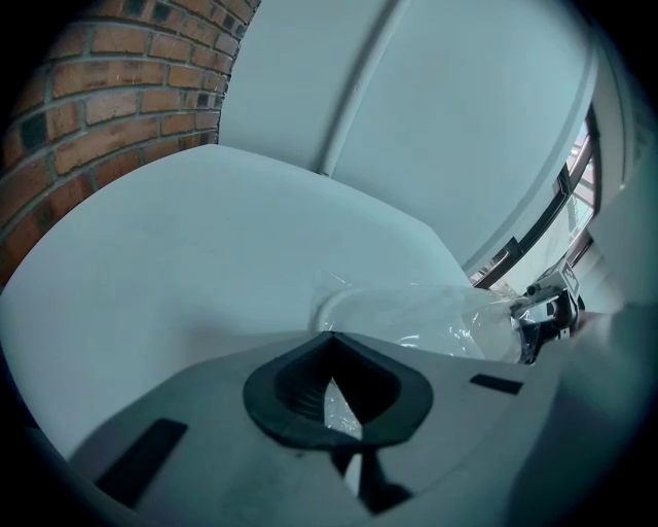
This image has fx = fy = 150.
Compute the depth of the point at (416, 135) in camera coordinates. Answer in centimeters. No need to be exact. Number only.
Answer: 38
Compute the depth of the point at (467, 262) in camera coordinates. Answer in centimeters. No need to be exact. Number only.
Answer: 74
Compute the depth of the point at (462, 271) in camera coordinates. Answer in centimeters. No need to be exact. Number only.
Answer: 36
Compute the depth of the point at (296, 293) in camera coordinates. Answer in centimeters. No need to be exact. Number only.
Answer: 13
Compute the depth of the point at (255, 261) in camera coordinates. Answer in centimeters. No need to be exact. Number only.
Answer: 14
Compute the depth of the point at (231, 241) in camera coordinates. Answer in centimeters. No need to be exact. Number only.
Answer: 14
